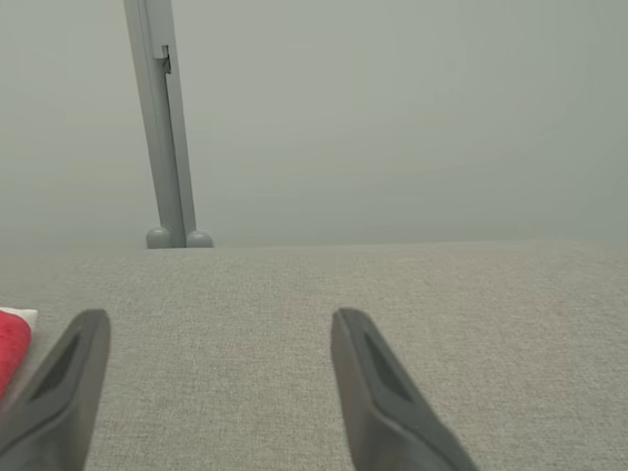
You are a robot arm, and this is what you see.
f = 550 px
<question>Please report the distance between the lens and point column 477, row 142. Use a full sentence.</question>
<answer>The distance from the camera to point column 477, row 142 is 30.5 in.</answer>
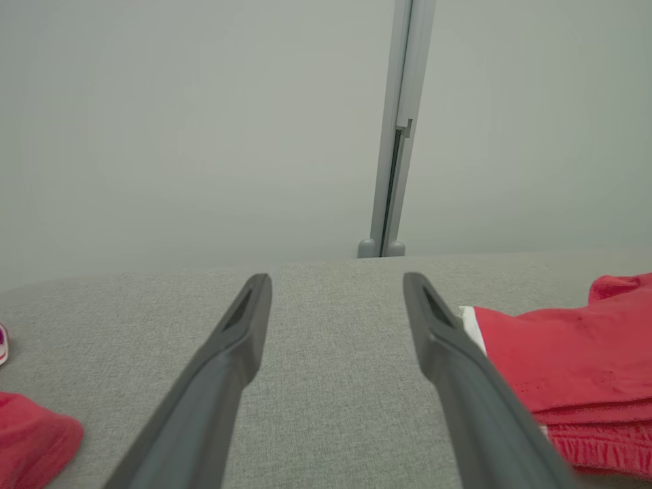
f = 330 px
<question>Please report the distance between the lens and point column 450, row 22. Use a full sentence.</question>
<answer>The distance from the camera to point column 450, row 22 is 22.8 in.</answer>
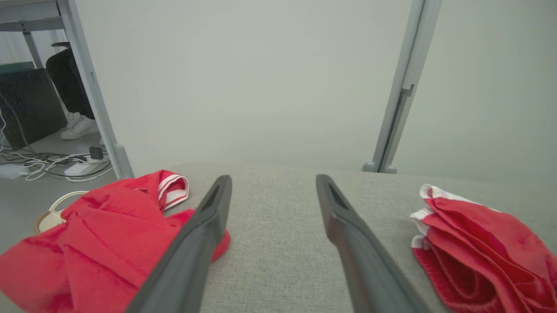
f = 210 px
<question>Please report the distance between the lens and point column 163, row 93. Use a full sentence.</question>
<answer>The distance from the camera to point column 163, row 93 is 28.7 in.</answer>
